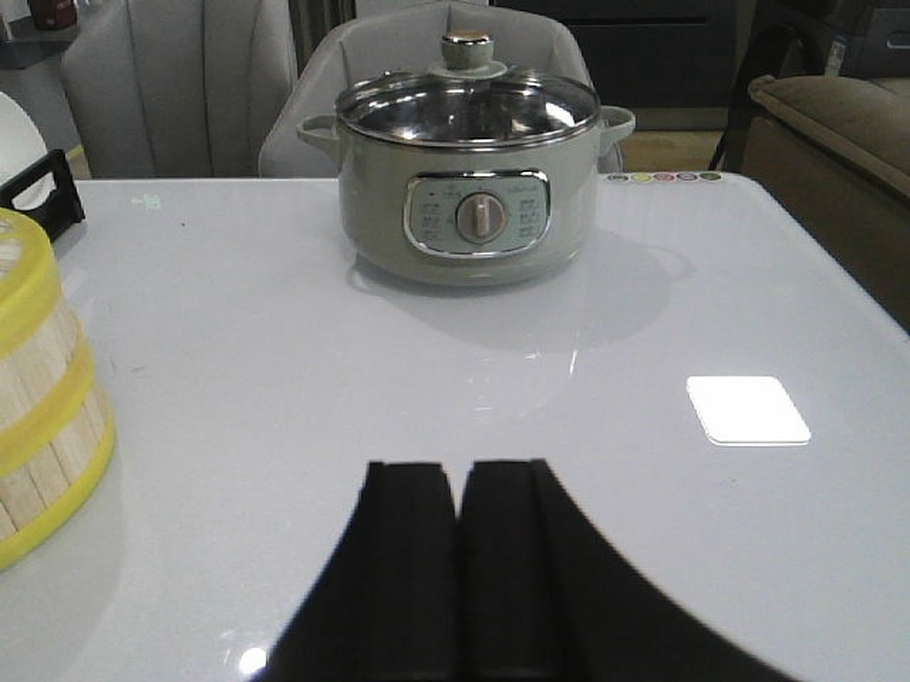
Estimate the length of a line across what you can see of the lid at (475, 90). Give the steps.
Physical size ~ 22.5 cm
Endpoints: (349, 90), (592, 90)
Size in the image = 592 - 349 = 243 px
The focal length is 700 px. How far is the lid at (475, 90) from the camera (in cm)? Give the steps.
Distance from the camera = focal length * physical size / size in the image = 700 * 22.5 / 243 = 64.8 cm
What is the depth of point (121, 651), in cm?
34.5
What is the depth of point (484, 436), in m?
0.463
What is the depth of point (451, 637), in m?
0.079
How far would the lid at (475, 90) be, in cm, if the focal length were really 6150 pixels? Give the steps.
Distance from the camera = focal length * physical size / size in the image = 6150 * 22.5 / 243 = 569.4 cm
